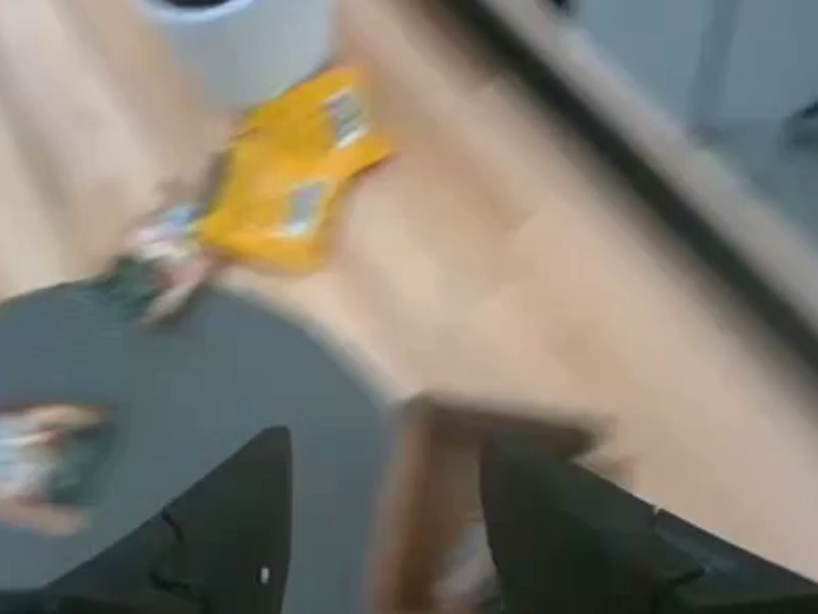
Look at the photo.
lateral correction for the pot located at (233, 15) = left
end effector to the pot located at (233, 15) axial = 25.9 centimetres
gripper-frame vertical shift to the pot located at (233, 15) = 9.0 centimetres up
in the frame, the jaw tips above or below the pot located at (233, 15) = below
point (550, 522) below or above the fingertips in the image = below
